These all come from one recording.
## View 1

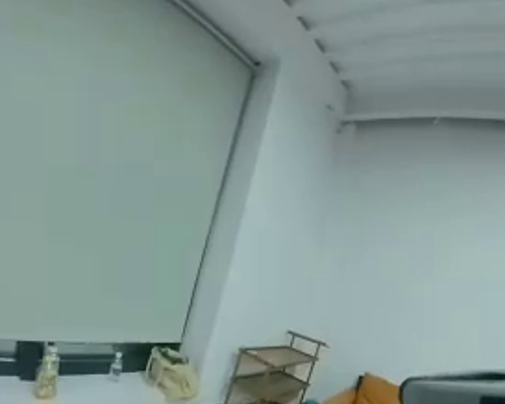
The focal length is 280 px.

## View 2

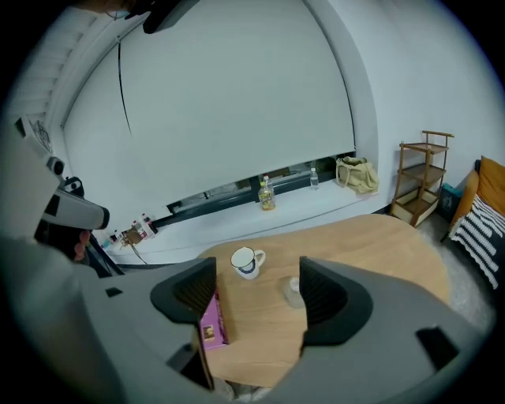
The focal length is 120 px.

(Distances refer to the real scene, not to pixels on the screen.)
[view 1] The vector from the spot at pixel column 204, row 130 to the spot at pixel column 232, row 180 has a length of 35 cm.
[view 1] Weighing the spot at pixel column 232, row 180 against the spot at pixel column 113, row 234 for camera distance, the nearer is the spot at pixel column 113, row 234.
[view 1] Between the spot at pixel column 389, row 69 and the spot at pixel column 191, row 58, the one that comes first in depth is the spot at pixel column 191, row 58.
